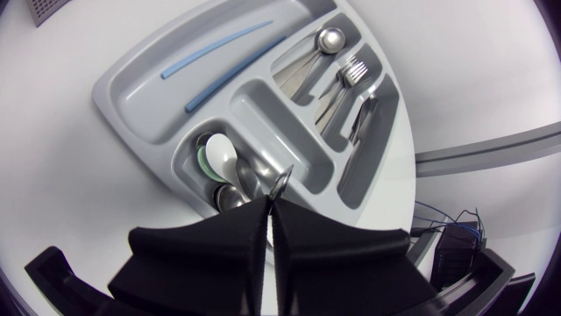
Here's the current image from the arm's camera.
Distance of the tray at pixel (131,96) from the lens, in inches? Around 5.7 in.
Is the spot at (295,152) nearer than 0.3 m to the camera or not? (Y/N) Y
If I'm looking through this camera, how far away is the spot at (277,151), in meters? The depth is 0.206 m.
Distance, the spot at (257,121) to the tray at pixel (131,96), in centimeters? approx 12.7 cm
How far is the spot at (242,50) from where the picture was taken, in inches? Depth: 8.5 in.
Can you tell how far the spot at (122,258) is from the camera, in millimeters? 119 mm.
